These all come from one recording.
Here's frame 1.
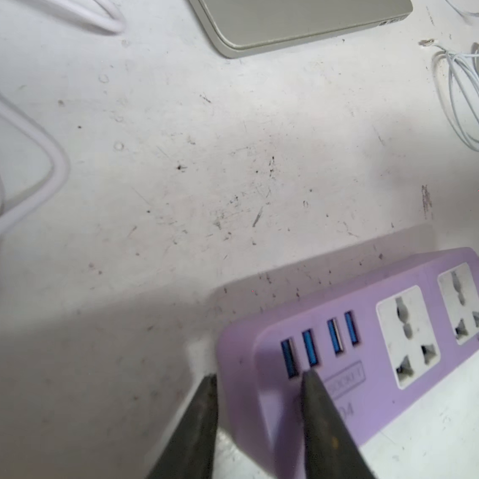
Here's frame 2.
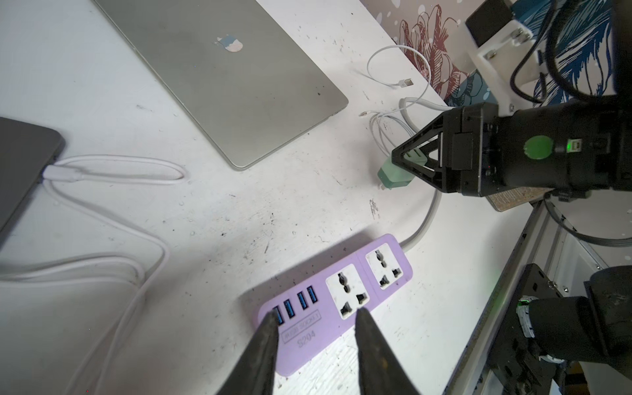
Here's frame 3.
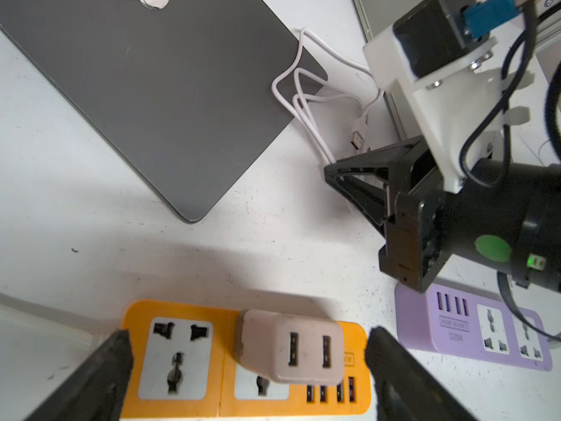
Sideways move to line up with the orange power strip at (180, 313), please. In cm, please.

Left by 3.5 cm

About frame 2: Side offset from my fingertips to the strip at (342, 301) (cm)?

Right by 2.4 cm

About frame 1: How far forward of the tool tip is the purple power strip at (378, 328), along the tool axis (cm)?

2.6 cm

